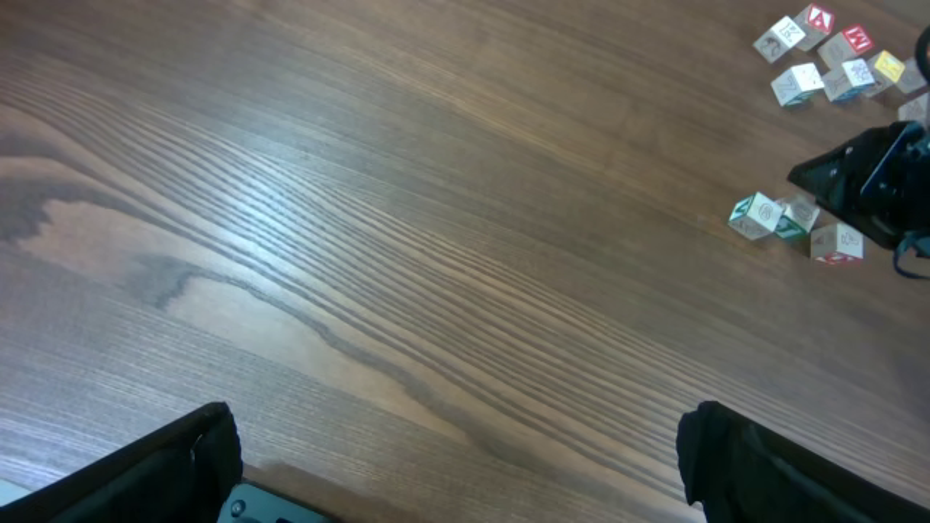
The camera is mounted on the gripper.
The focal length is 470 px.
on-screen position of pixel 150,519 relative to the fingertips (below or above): Below.
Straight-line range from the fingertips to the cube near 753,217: 440 mm.
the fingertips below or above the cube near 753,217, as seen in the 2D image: Below.
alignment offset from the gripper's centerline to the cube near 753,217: Right: 267 mm and down: 82 mm.
